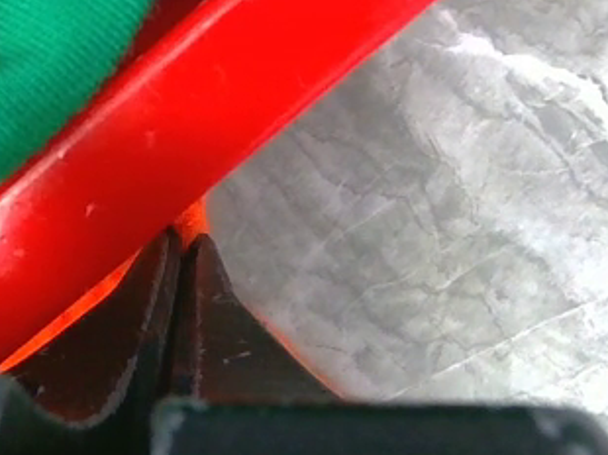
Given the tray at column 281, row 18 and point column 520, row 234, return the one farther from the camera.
Point column 520, row 234

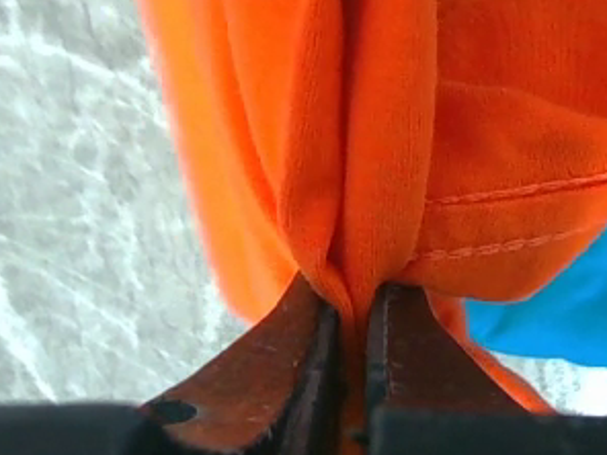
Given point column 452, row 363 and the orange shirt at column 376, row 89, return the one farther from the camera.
The orange shirt at column 376, row 89

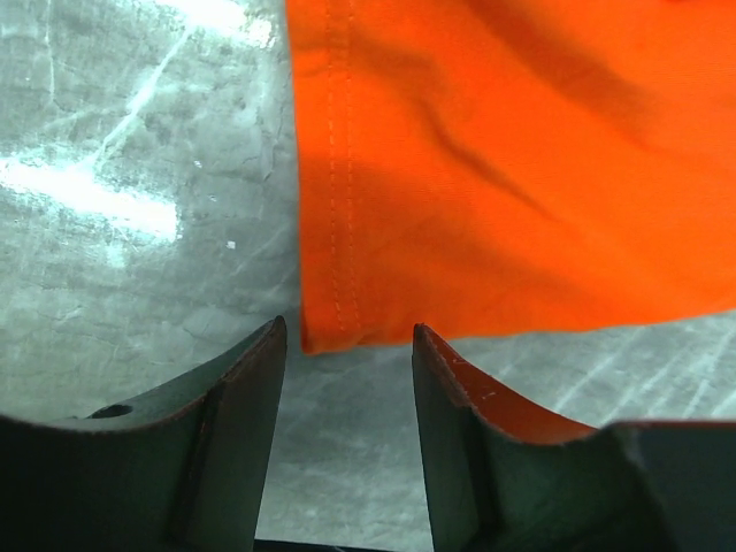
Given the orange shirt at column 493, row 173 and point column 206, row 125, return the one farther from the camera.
The orange shirt at column 493, row 173

